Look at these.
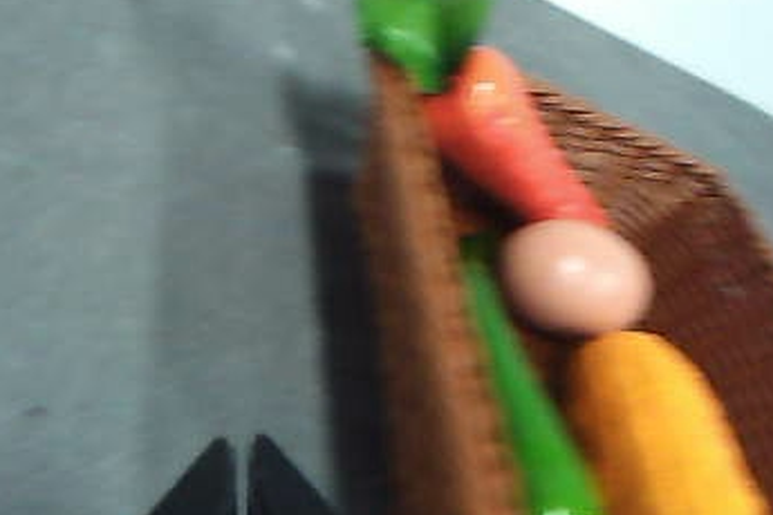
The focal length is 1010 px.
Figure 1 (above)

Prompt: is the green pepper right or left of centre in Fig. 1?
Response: right

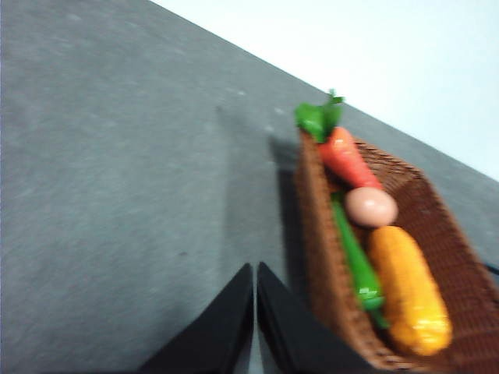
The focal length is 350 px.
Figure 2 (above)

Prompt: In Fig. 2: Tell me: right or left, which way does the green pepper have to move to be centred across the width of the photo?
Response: left

